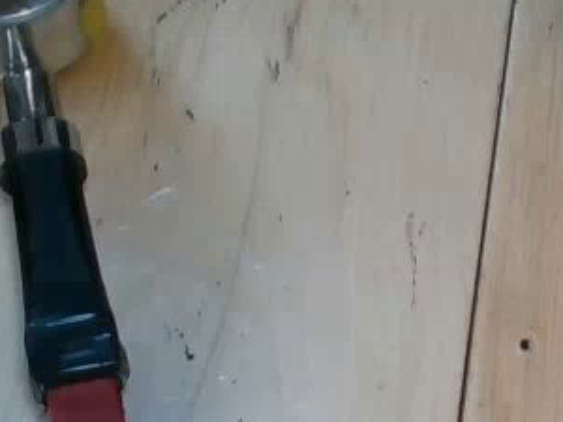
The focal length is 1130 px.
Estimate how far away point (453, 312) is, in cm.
33.8
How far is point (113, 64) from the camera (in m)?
0.359
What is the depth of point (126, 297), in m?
0.336
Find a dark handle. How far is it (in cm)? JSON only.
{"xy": [74, 344], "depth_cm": 30.3}
